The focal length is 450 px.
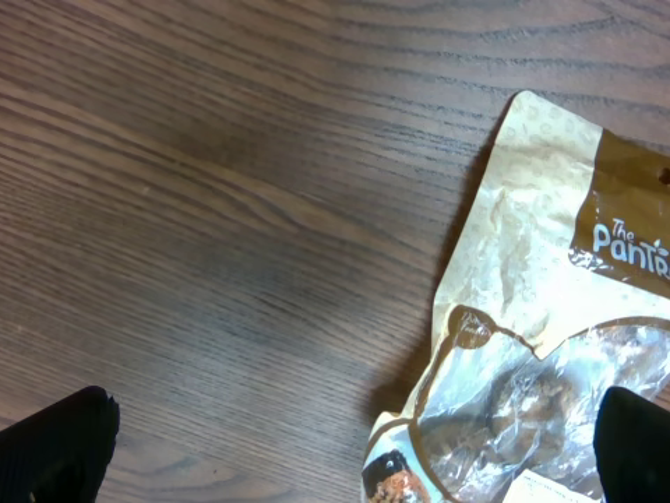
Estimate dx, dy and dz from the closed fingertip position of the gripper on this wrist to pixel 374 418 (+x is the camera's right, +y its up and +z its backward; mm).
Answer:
(20, -56, -149)

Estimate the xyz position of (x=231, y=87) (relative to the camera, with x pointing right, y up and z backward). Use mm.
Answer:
(-45, 71, -198)

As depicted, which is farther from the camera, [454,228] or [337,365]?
[337,365]

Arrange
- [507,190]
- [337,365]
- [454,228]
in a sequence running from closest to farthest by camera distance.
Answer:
[507,190], [454,228], [337,365]

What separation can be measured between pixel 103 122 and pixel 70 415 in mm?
161

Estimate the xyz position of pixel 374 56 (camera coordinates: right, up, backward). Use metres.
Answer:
(0.017, 0.083, -0.193)

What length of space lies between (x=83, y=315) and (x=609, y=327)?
25.1 centimetres

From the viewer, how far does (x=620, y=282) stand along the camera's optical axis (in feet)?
0.625

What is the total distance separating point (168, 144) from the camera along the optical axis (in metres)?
0.206

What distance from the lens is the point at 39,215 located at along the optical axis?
0.713ft

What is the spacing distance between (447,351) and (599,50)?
0.148 metres

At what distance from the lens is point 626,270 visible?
0.190 meters

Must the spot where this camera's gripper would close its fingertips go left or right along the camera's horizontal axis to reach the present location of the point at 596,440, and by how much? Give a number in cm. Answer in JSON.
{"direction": "right", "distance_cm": 5.0}

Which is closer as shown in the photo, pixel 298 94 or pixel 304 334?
pixel 298 94

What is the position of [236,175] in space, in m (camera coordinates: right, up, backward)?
(-0.045, 0.035, -0.209)

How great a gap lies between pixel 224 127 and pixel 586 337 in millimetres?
187

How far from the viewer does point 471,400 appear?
21.3 centimetres

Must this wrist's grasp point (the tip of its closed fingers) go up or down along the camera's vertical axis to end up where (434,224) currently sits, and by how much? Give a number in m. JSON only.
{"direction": "up", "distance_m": 0.047}

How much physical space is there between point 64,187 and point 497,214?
19.7 cm

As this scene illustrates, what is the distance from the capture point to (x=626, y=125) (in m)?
0.197

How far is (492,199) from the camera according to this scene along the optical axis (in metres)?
0.193

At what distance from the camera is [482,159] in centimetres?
20.3

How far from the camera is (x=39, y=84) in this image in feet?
0.657

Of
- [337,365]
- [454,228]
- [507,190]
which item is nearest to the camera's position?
[507,190]

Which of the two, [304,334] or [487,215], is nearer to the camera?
[487,215]

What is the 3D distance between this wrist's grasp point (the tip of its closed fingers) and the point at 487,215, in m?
0.127

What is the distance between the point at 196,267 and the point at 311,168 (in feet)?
0.245
